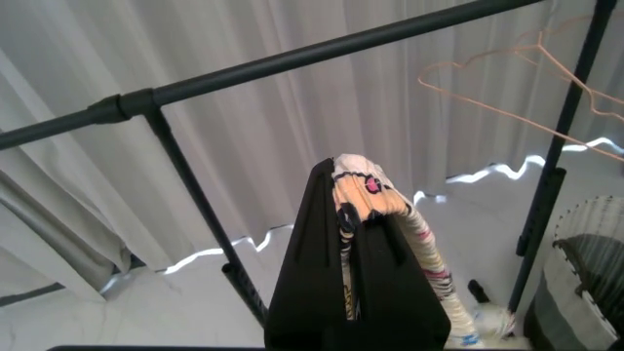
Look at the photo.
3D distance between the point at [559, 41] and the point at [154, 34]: 1.6 m.
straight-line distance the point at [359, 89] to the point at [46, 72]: 1.1 m.
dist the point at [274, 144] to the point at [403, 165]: 0.6 m.
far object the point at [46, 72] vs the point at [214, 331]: The point at [214, 331].
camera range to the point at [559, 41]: 1.3 m.
